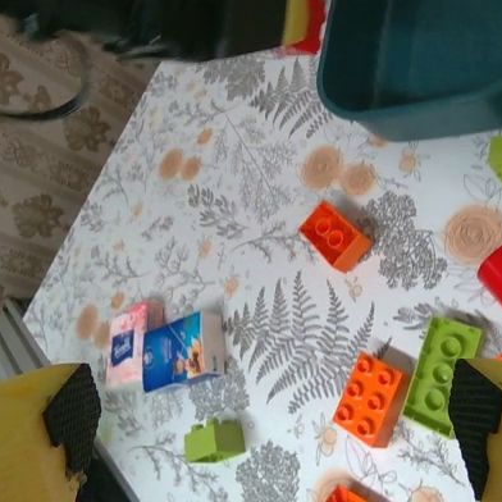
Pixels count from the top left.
[request] Suppose a detector swapped the horizontal pixel positions of the orange lego near (369, 409) and the long green lego near (451, 341), with x growing rightward. Would the x-value it gives the long green lego near (451, 341) be too large or too small?
[reply] too small
[request] If the robot exchanged the positions of the orange lego near (369, 409) and the long green lego near (451, 341), would the long green lego near (451, 341) appear on the right or left of the orange lego near (369, 409)?
[reply] left
